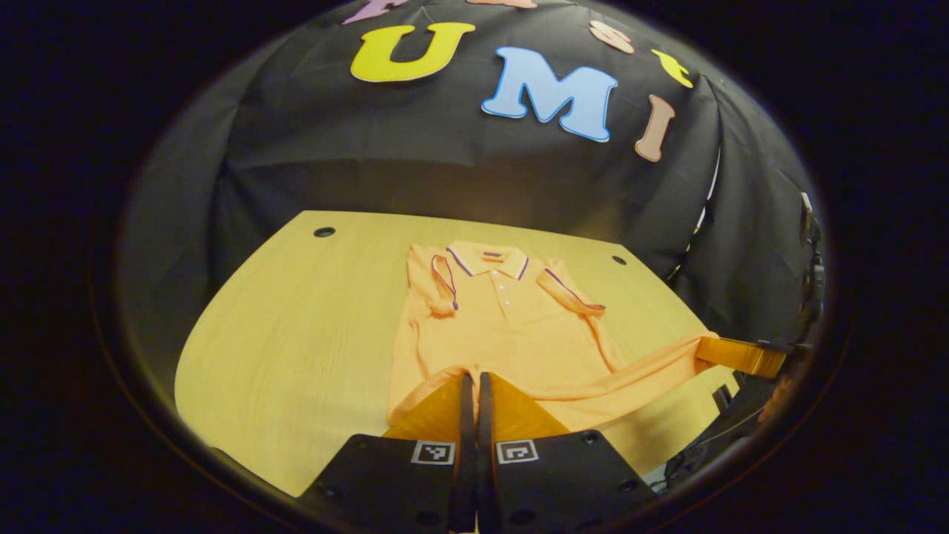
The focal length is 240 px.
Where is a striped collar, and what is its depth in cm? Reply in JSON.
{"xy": [479, 256], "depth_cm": 53.1}
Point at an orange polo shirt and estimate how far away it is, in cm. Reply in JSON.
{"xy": [502, 316], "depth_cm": 38.3}
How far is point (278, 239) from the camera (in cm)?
44.8
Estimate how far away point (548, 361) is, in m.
0.31
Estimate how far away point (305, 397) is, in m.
0.19
